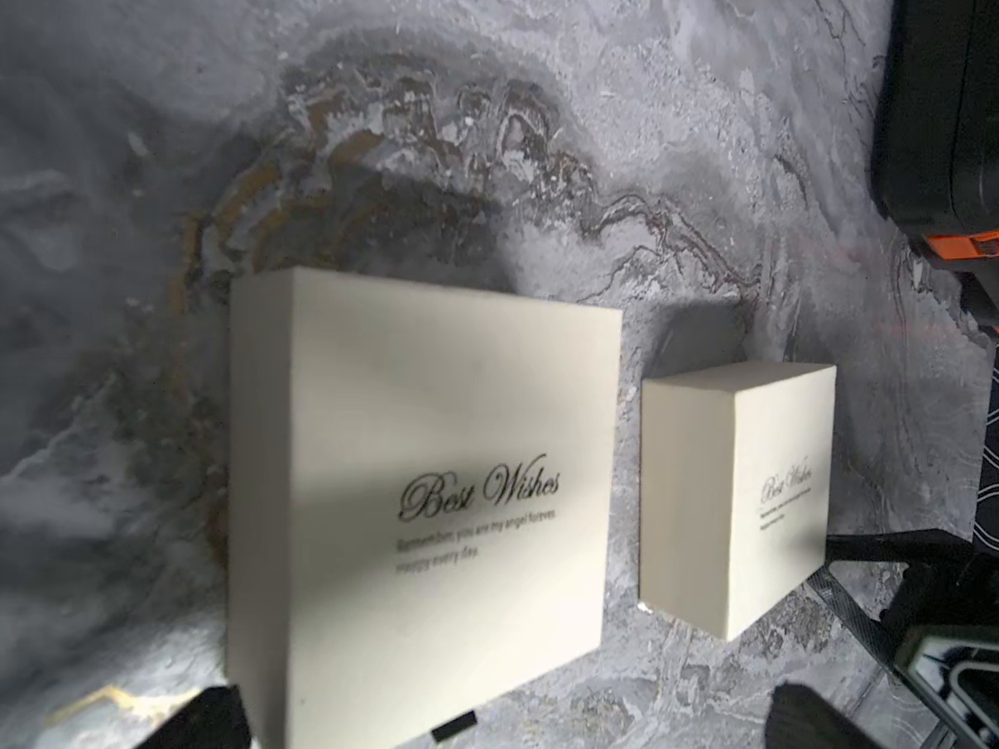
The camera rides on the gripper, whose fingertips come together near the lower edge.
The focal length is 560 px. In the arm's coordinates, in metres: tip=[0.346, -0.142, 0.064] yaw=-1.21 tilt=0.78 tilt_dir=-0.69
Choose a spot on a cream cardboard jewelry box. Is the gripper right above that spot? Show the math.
Cream cardboard jewelry box: pixel (425, 405)
Going straight down, the gripper lands at: (451, 672)
Error right in the image ≈ -0.006 m
Error up in the image ≈ 0.049 m
Image right, in the arm's axes = (cos(yaw), sin(yaw)) = (cos(-1.21), sin(-1.21)) = (0.353, -0.936)
Image up, in the arm's axes = (-sin(yaw), cos(yaw)) = (0.936, 0.353)
Move = error right × image right + error up × image up = -0.006 × (0.353, -0.936) + 0.049 × (0.936, 0.353) = (0.044, 0.023) m
Goal = tip + move = (0.346, -0.142) + (0.044, 0.023) = (0.390, -0.119) m
Distance to move = √(0.044² + 0.023²) = 0.050 m
Lined up (within 0.02 m)? 0.050 ≥ 0.02, so no
